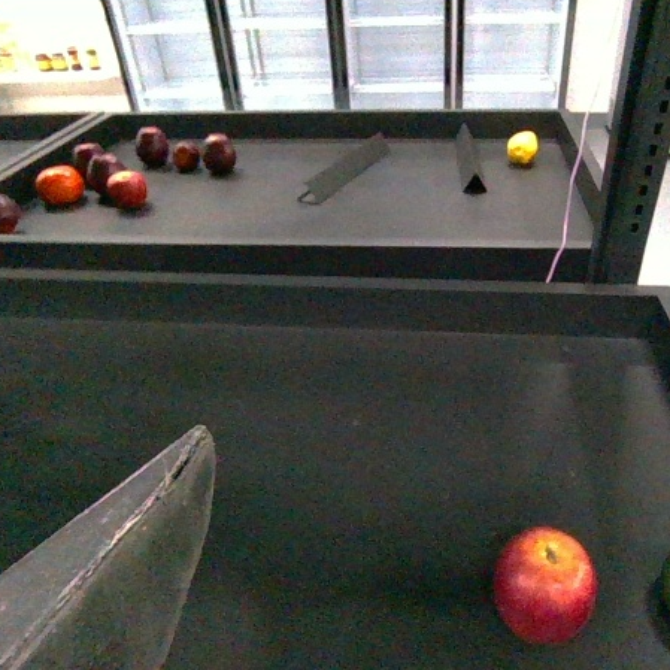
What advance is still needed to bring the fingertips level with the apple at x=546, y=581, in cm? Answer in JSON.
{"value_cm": 21.2}

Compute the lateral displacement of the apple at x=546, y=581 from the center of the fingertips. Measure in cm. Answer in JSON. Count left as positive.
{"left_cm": -9.6}

